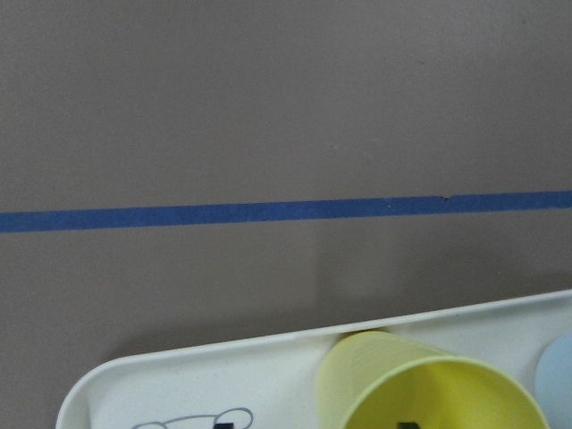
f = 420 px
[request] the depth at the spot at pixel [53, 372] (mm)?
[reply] It's about 200 millimetres away.
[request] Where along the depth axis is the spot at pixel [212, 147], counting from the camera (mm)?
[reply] Close to 214 millimetres.
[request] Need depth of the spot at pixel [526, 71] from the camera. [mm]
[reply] 234 millimetres or so.
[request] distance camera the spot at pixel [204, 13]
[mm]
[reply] Somewhere near 218 millimetres.
